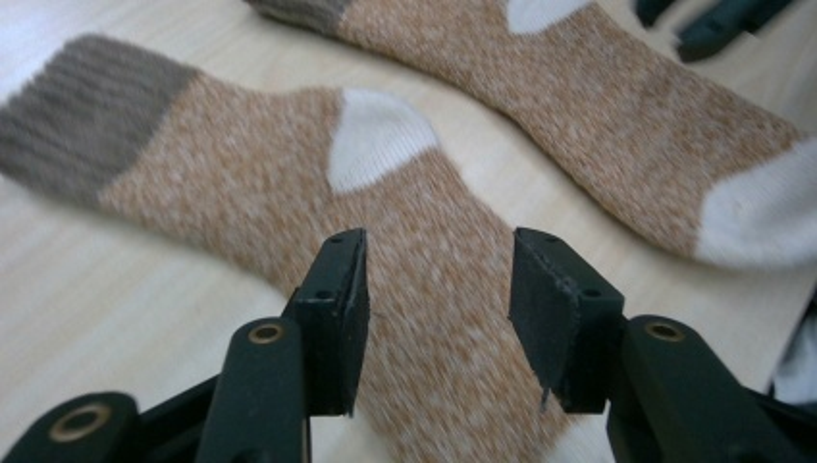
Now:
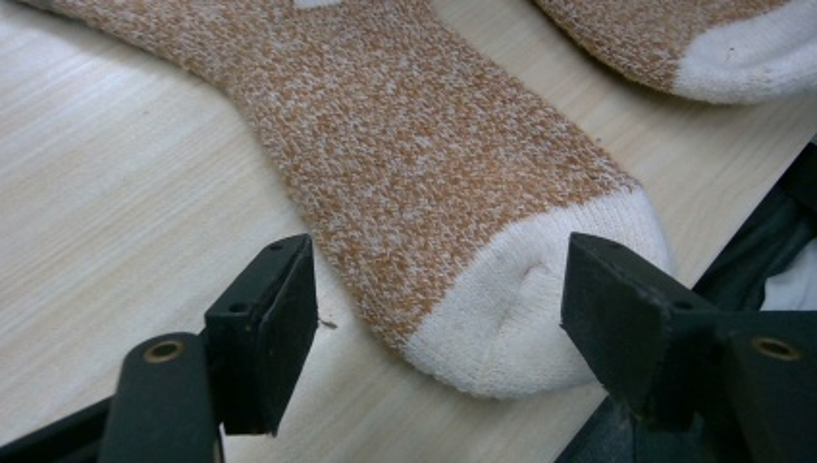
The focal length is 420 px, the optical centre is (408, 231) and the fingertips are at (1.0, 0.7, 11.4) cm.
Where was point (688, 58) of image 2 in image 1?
[704, 226]
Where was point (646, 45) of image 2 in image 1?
[664, 212]
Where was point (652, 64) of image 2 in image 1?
[673, 234]
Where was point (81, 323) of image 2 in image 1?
out of view
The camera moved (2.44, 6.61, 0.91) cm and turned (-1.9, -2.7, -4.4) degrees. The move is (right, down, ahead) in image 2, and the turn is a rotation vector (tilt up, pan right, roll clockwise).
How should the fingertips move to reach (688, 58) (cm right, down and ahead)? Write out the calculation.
In image 1: (704, 226)
Lens distortion: small
With the camera's turn undone = (704, 226) rotated by (1.9, 2.7, 4.4) degrees = (735, 236)
Shift in y = 236 - 58 = 178 px
Pixels from centre = 236 - 231 = 5 px
Depth = (focal length × move down - pixels from centre × move ahead) / shift = (420 × 6.61 - 5 × 0.91) / 178 = (2776.2 - 4.55) / 178 = 2771.65 / 178 = 15.6 cm
Right of the camera = (x - centre x) × depth / focal length = (688 - 408) × 15.6 / 420 = 10.4 cm
Down from the camera = (y - centre y) × depth / focal length = (58 - 231) × 15.6 / 420 = -6.4 cm
From the fingertips = (right, down, depth) - fingertips = (10.4, -6.4, 15.6) - (1.0, 0.7, 11.4) = (9.4, -7.1, 4.2) cm
If I closed now, would that point be between the fingertips? no
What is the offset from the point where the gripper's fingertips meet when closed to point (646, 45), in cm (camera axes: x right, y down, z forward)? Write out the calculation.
In image 1: (664, 212)
Lens distortion: small
With the camera's turn undone = (664, 212) rotated by (1.9, 2.7, 4.4) degrees = (694, 218)
Shift in y = 218 - 45 = 173 px
Pixels from centre = 218 - 231 = -13 px
Depth = (focal length × move down - pixels from centre × move ahead) / shift = (420 × 6.61 - (-13) × 0.91) / 173 = (2776.2 - (-11.83)) / 173 = 2788.03 / 173 = 16.1 cm
Right of the camera = (x - centre x) × depth / focal length = (646 - 408) × 16.1 / 420 = 9.1 cm
Down from the camera = (y - centre y) × depth / focal length = (45 - 231) × 16.1 / 420 = -7.1 cm
From the fingertips = (right, down, depth) - fingertips = (9.1, -7.1, 16.1) - (1.0, 0.7, 11.4) = (8.1, -7.8, 4.7) cm
If I closed now, would that point be between the fingertips? no
